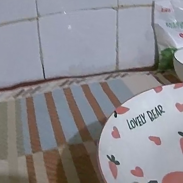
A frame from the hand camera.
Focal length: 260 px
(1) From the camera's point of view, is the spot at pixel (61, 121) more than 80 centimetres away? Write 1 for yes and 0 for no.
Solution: 0
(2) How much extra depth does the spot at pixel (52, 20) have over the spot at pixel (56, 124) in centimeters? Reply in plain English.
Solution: The camera's distance to the spot at pixel (52, 20) is greater than its distance to the spot at pixel (56, 124) by 8.9 centimetres.
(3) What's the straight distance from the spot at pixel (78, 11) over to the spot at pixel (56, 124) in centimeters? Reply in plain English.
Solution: distance from the spot at pixel (78, 11) to the spot at pixel (56, 124) is roughly 22.1 centimetres
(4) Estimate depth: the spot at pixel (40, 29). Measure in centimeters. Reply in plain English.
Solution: The picture puts the spot at pixel (40, 29) at a depth of 47.2 centimetres.
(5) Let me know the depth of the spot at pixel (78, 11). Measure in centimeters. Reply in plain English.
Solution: As far as I can tell, the spot at pixel (78, 11) is 47.6 centimetres from the camera.
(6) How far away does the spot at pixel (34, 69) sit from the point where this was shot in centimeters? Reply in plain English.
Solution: The spot at pixel (34, 69) has a depth from the camera of 50.3 centimetres.
